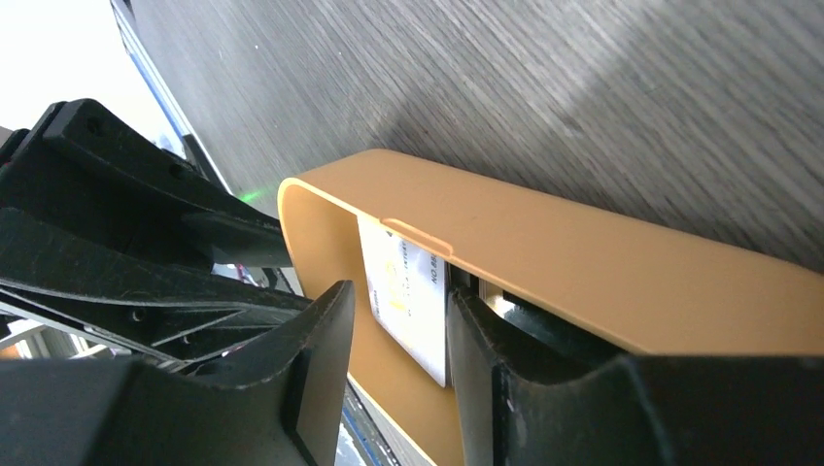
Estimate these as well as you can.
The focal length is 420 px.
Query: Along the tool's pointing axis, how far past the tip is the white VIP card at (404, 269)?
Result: Around 0.012 meters
